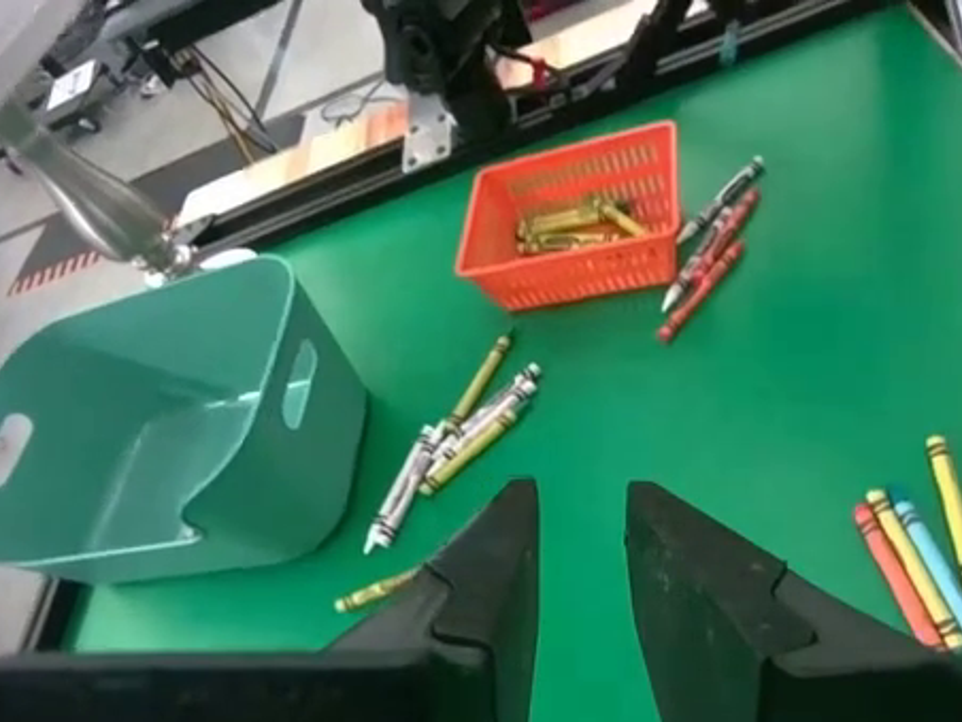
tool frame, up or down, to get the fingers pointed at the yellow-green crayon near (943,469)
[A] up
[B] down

[B] down

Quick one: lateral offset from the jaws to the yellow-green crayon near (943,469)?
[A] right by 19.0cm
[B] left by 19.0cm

[A] right by 19.0cm

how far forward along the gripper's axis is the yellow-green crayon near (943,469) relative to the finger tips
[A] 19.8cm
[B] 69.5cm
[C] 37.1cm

[A] 19.8cm

